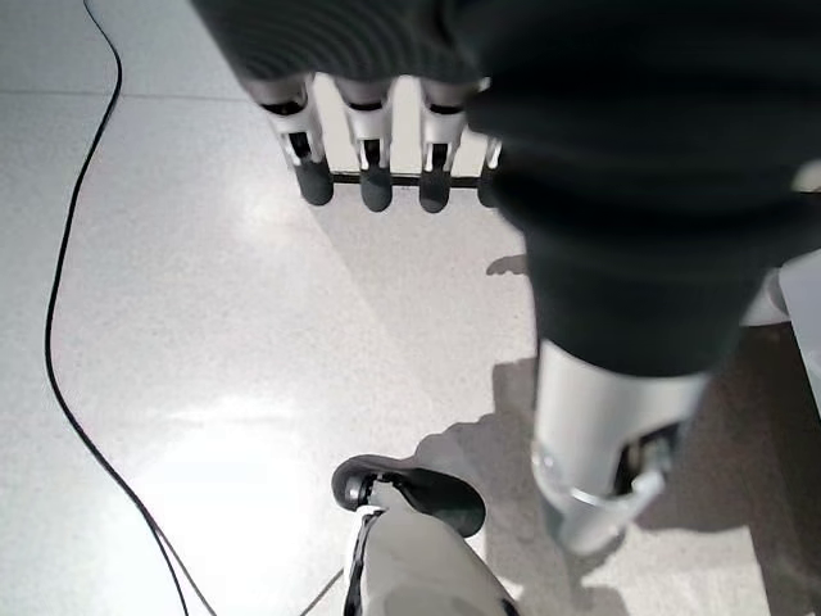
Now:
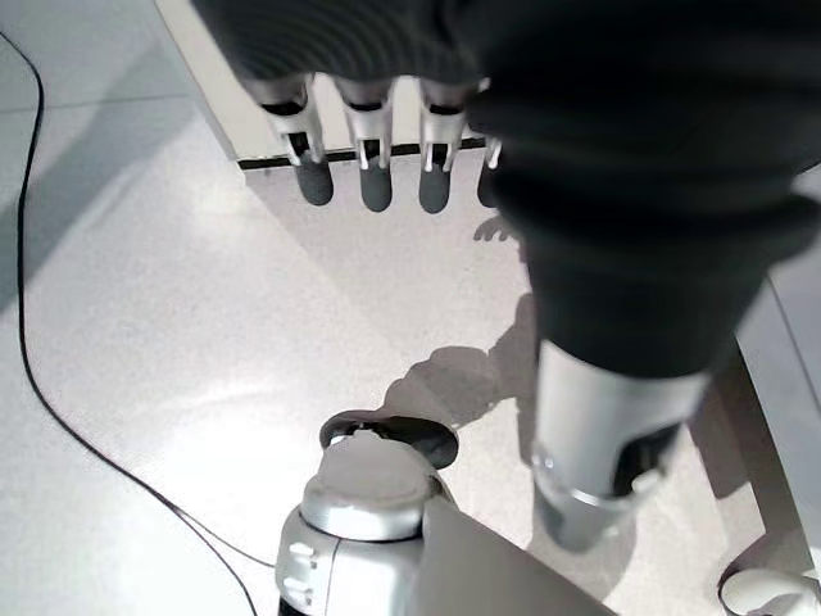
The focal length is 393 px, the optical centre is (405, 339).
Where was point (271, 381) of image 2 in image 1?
[290, 406]
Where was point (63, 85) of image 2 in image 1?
[141, 76]
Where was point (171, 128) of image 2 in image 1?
[237, 131]
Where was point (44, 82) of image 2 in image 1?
[124, 70]
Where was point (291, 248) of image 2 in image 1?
[336, 267]
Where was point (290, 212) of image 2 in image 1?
[340, 229]
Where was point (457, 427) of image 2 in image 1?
[485, 495]
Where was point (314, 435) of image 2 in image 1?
[327, 477]
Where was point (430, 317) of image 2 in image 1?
[472, 363]
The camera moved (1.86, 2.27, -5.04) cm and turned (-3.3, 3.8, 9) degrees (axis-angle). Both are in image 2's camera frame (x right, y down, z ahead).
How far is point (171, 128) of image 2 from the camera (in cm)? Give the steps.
Same point in image 1: (237, 131)
Lens distortion: small
Without the rotation = (237, 131) rotated by (3.3, -3.8, -9) degrees = (164, 127)
Shift in x = 164 − 171 = -7 px, too small to triangulate
Depth ≈ 64.3 cm
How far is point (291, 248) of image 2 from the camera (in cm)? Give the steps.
Same point in image 1: (336, 267)
Lens distortion: small
Without the rotation = (336, 267) rotated by (3.3, -3.8, -9) degrees = (295, 256)
Shift in y = 256 − 248 = 8 px, too small to triangulate
Depth ≈ 60.2 cm
